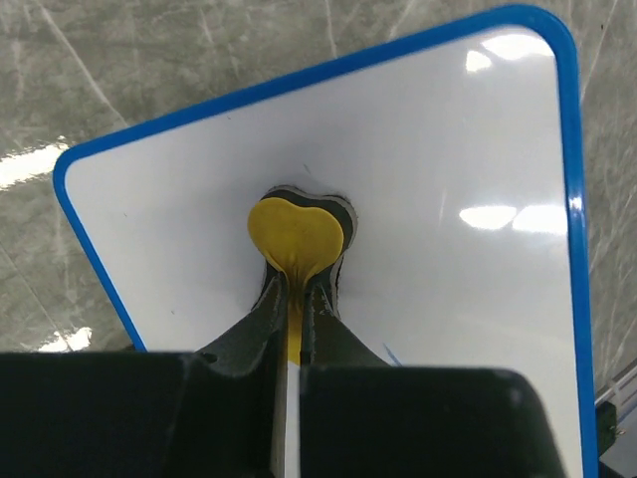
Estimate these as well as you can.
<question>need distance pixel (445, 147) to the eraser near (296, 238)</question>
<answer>roughly 6 cm</answer>
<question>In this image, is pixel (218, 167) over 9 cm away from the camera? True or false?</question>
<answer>true</answer>
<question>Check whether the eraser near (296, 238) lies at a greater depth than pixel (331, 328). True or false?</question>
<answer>true</answer>
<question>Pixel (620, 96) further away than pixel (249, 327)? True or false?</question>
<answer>true</answer>
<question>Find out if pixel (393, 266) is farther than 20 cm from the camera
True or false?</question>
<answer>false</answer>
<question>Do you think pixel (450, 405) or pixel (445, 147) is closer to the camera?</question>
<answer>pixel (450, 405)</answer>
